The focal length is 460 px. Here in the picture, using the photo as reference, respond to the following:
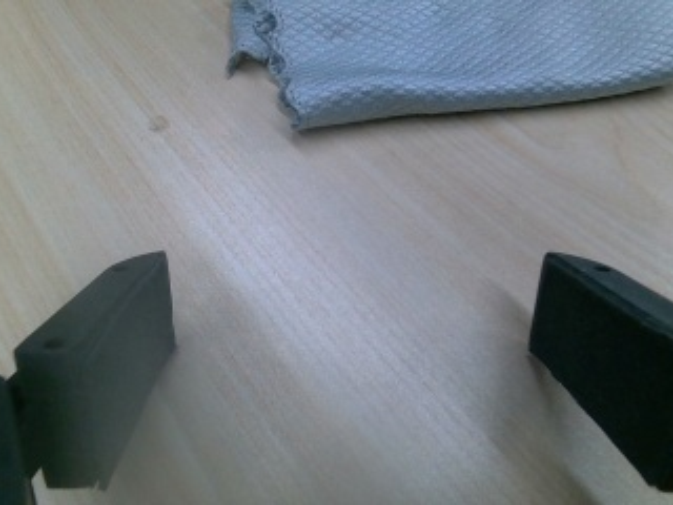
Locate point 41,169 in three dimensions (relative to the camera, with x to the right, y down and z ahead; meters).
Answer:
(-0.082, -0.023, 0.121)

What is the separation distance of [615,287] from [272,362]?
6.6cm

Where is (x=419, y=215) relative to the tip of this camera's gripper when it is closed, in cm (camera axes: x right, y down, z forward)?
(1.9, -1.6, 0.6)

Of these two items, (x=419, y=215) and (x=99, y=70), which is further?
(x=99, y=70)

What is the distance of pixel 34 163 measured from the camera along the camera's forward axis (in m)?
0.12

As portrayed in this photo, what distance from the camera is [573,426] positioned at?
0.10 metres

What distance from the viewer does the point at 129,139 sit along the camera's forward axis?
128 millimetres

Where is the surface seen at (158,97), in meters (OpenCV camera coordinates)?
(-0.054, -0.047, 0.136)

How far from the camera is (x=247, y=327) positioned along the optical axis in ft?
0.34

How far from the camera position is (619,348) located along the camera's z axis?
0.230 feet

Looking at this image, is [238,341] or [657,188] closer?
[238,341]

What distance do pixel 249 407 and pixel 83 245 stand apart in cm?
5.9

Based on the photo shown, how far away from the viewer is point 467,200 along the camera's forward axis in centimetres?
12.2

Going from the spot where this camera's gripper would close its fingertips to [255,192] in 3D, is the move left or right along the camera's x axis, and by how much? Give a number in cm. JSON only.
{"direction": "left", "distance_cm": 2.4}

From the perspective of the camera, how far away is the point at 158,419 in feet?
0.30

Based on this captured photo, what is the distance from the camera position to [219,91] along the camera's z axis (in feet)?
0.45

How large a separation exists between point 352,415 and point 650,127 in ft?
0.39

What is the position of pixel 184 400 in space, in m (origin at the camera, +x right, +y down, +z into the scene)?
(-0.032, 0.031, 0.094)

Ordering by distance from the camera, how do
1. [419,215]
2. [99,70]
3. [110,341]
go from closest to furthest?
[110,341]
[419,215]
[99,70]

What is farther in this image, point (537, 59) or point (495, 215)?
point (537, 59)

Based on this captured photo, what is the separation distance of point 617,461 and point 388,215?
7.1 cm

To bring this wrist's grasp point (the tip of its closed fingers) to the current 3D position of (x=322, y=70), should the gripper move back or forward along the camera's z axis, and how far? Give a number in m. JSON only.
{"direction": "forward", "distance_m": 0.024}

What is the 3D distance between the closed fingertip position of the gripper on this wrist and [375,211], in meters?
0.02

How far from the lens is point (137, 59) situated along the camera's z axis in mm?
144

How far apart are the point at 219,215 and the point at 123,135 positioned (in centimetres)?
4.1

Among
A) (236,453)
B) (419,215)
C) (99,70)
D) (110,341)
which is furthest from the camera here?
(99,70)

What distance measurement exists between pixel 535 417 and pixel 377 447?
33 millimetres
